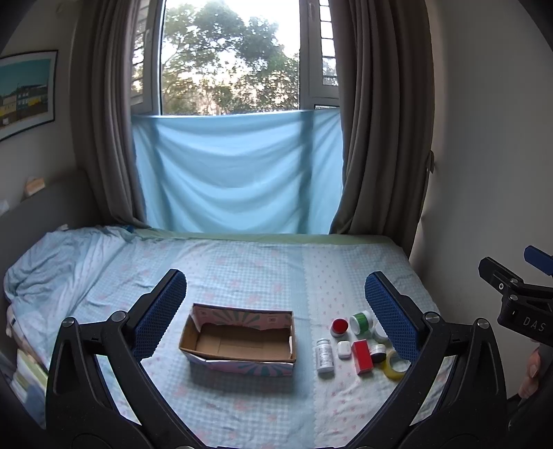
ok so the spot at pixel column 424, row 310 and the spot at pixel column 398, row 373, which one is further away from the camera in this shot The spot at pixel column 424, row 310
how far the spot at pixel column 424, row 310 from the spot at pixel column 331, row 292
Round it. 38 centimeters
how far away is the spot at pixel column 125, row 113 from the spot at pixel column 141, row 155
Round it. 32 centimeters
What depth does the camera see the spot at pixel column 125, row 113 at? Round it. 86 centimeters
